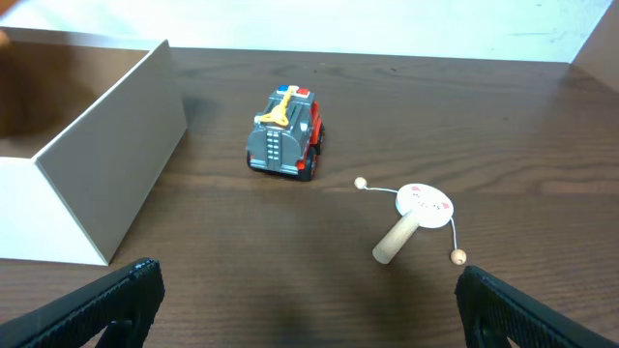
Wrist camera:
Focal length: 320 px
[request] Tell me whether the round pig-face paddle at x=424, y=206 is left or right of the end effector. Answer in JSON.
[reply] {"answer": "right"}
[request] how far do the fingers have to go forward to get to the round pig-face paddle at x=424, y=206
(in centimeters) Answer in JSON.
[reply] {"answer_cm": 16.4}
